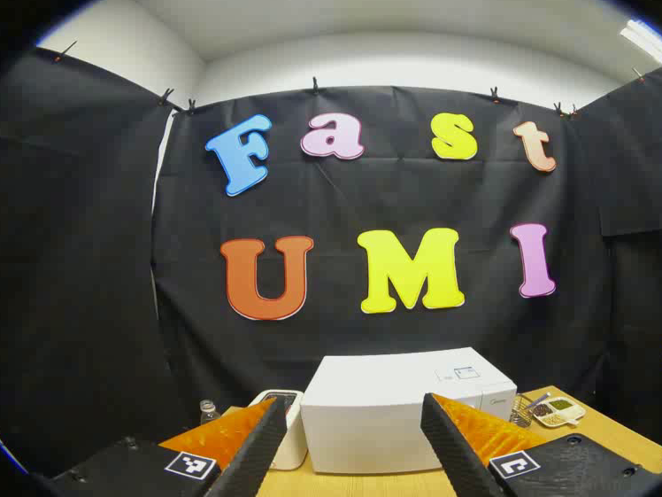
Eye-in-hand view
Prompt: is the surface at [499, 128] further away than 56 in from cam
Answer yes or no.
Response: no

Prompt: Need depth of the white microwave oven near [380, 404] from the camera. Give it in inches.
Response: Somewhere near 15.0 in.

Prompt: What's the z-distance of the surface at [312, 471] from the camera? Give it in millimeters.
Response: 411 mm, roughly.

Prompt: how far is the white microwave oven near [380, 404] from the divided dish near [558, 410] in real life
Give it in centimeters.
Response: 54.9 cm or so.

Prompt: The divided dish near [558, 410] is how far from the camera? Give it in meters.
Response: It's roughly 0.436 m from the lens.

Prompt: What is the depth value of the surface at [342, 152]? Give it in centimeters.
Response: Somewhere near 91.2 cm.

